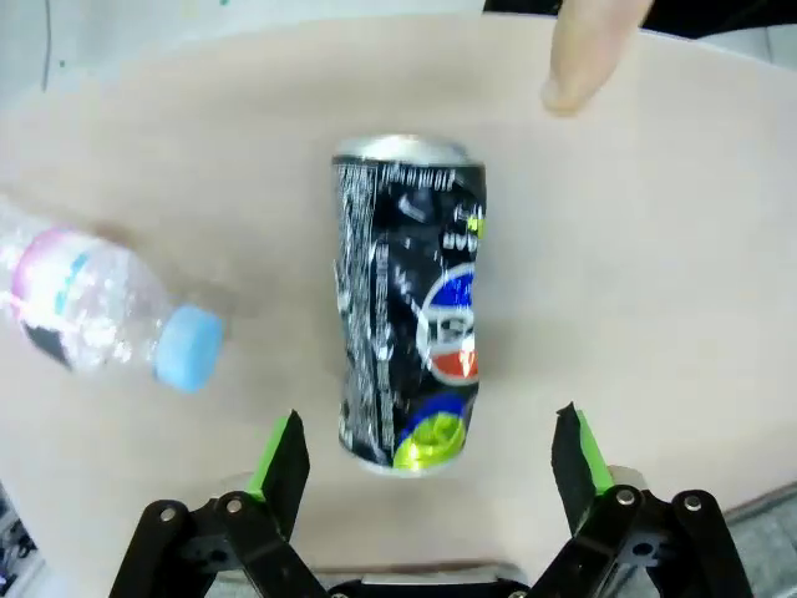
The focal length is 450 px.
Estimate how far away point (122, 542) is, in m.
0.231
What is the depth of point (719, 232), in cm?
18.0
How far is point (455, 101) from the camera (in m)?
0.165
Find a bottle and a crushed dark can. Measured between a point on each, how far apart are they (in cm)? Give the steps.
Bottle: pixel (106, 305), depth ≈ 14.1 cm
Crushed dark can: pixel (411, 313), depth ≈ 14.2 cm
Offset in the image plane ≈ 11.1 cm
Depth offset = 14.2 − 14.1 = 0.1 cm
Distance = √(offset in the image plane² + depth offset²) = √(11.1² + 0.1²) = 11.1 cm
